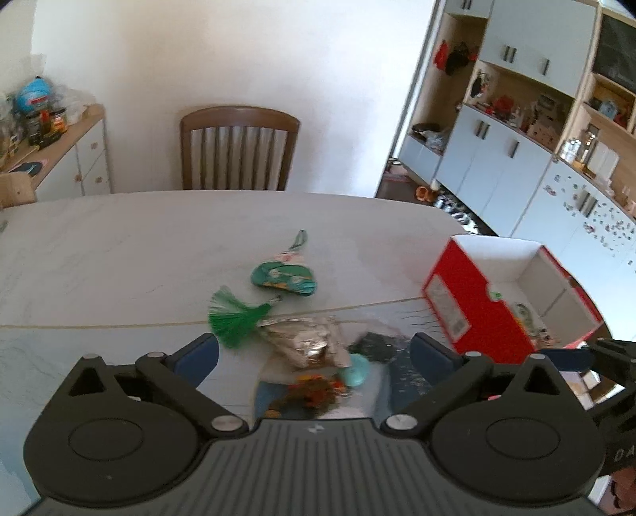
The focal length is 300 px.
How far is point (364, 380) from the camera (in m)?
0.32
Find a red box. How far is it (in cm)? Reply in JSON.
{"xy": [480, 280], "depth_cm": 34.0}
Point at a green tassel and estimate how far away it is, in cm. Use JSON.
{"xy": [233, 319], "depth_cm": 34.2}
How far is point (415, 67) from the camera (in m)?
1.10
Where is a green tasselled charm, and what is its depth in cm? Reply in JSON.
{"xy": [288, 273], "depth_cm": 37.4}
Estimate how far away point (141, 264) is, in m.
0.38
